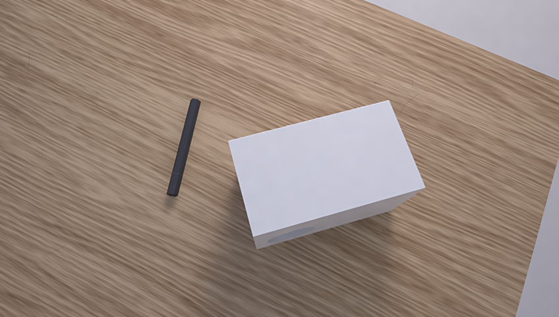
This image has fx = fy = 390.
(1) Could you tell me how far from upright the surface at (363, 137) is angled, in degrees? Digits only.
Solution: 90
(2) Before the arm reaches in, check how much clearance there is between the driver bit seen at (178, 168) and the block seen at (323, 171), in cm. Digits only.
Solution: 3.8
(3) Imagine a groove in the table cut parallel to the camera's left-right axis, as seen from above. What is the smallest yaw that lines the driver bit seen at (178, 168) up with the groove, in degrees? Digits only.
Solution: 81
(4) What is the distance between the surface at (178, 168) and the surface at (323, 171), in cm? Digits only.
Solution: 11.5
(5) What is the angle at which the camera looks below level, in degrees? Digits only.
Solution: 71
